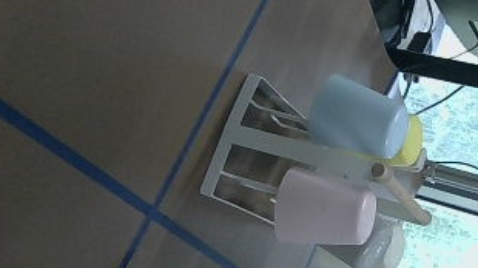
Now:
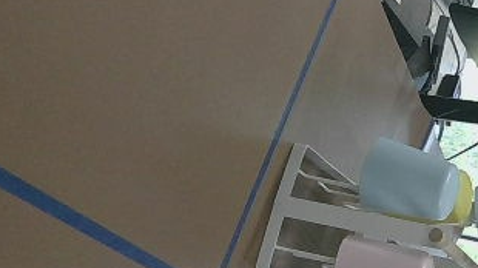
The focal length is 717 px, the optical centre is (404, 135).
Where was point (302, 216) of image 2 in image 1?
[250, 144]
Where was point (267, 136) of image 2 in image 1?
[220, 62]
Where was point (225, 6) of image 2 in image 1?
out of view
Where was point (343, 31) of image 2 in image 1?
out of view
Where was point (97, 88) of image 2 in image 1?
out of view
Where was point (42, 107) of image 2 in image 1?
out of view
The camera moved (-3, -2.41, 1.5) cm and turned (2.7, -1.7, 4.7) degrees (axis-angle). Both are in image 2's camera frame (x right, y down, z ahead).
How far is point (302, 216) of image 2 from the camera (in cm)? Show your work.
In image 1: (250, 144)
Lens distortion: small
Without the rotation = (250, 144) rotated by (-2.7, 1.7, -4.7) degrees = (274, 189)
Disparity in x = 274 - 302 = -28 px
Pixels from centre = 274 - 404 = -130 px
Depth = (focal length * move right - pixels from centre * move ahead) / disparity = (717 * (-3) - (-130) * 1.5) / (-28) = (-2151 - (-195)) / (-28) = -1956 / (-28) = 69.9 cm
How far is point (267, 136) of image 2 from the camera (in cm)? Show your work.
In image 1: (220, 62)
Lens distortion: small
Without the rotation = (220, 62) rotated by (-2.7, 1.7, -4.7) degrees = (239, 111)
Disparity in x = 239 - 267 = -28 px
Pixels from centre = 239 - 404 = -165 px
Depth = (focal length * move right - pixels from centre * move ahead) / disparity = (717 * (-3) - (-165) * 1.5) / (-28) = (-2151 - (-247.5)) / (-28) = -1903.5 / (-28) = 68.0 cm
